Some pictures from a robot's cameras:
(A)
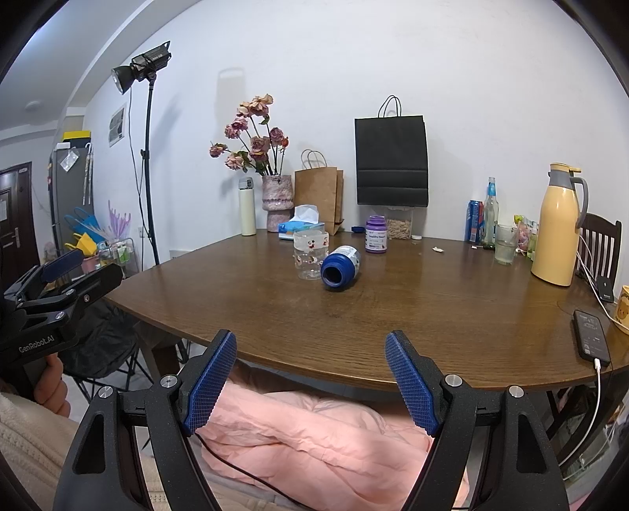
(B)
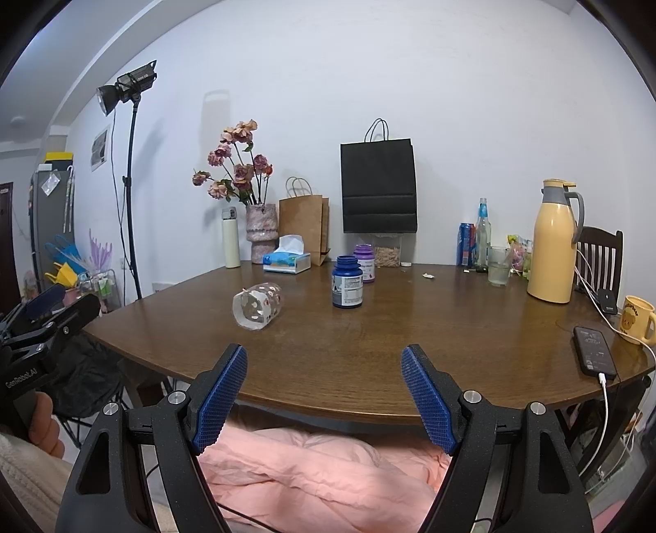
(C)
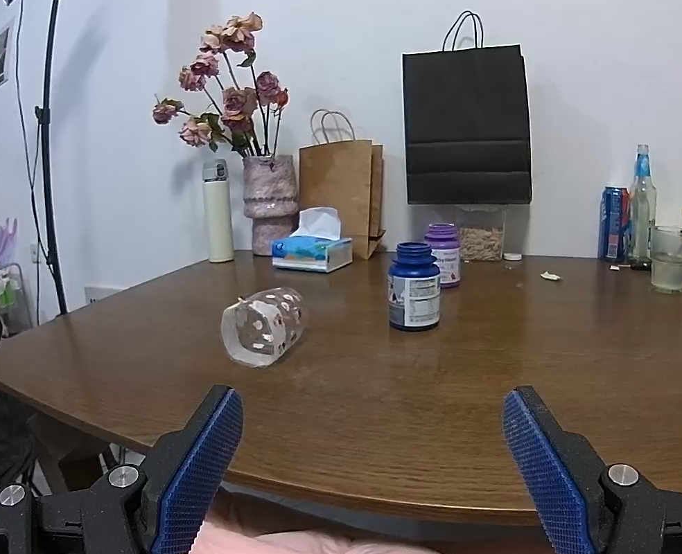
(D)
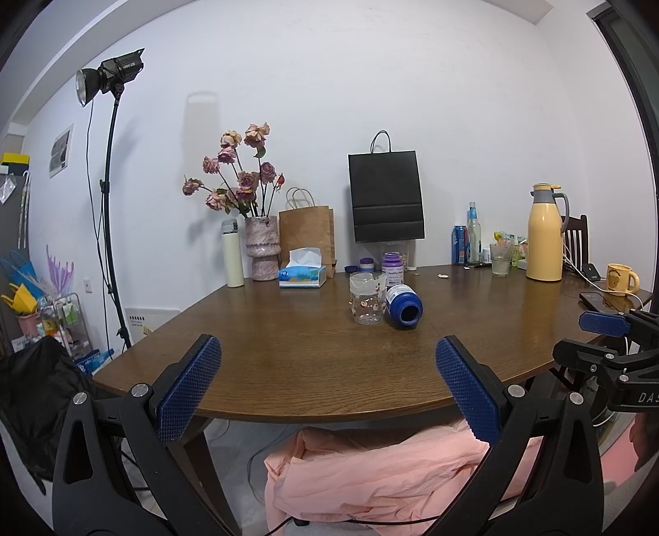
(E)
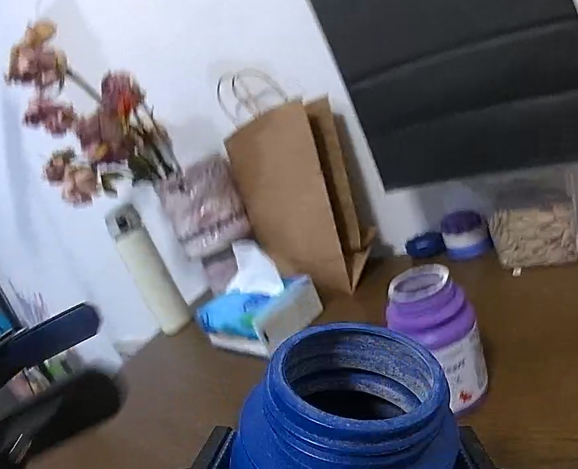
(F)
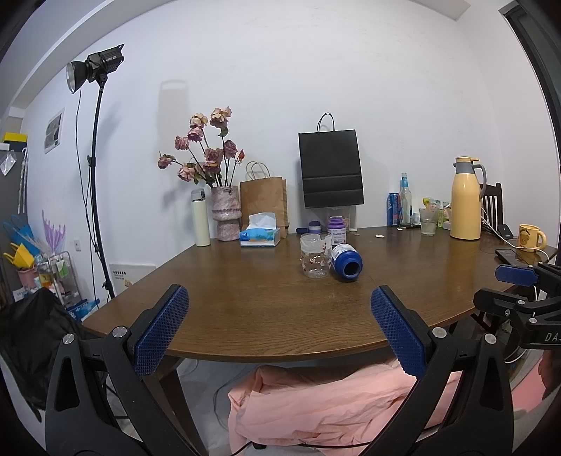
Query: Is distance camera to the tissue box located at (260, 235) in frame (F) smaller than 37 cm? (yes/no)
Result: No.
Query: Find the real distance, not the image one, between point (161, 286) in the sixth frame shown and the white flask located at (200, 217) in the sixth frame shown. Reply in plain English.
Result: The straight-line distance between point (161, 286) in the sixth frame shown and the white flask located at (200, 217) in the sixth frame shown is 43 cm.
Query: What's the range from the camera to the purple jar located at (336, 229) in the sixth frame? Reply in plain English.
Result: The distance between the camera and the purple jar located at (336, 229) in the sixth frame comes out to 69 cm.
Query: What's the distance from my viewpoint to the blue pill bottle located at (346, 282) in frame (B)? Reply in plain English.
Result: By my estimate, the blue pill bottle located at (346, 282) in frame (B) is 49 cm from the camera.
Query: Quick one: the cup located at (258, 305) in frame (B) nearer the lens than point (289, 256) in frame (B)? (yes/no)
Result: Yes.
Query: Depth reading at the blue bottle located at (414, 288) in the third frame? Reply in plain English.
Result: The scene depth at the blue bottle located at (414, 288) in the third frame is 48 cm.
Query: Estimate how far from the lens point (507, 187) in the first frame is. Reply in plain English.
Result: Point (507, 187) in the first frame has a depth from the camera of 69 cm.
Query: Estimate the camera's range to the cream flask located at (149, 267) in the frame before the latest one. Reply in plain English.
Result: From the lens, the cream flask located at (149, 267) in the frame before the latest one is about 66 cm away.
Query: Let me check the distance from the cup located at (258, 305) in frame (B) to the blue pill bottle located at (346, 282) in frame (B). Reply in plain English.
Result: Between the cup located at (258, 305) in frame (B) and the blue pill bottle located at (346, 282) in frame (B), the distance is 18 cm.
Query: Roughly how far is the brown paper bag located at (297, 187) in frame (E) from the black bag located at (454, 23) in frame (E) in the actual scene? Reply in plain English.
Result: A straight line from the brown paper bag located at (297, 187) in frame (E) to the black bag located at (454, 23) in frame (E) would be 30 cm long.
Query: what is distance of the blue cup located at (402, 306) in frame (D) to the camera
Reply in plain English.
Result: The picture puts the blue cup located at (402, 306) in frame (D) at a depth of 42 cm.
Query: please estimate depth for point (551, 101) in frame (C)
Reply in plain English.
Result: From where the picture was taken, point (551, 101) in frame (C) is about 81 cm away.
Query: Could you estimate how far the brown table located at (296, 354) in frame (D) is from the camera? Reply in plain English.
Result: From the lens, the brown table located at (296, 354) in frame (D) is about 38 cm away.
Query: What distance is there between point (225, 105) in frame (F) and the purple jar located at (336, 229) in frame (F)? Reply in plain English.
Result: Between point (225, 105) in frame (F) and the purple jar located at (336, 229) in frame (F), the distance is 80 cm.
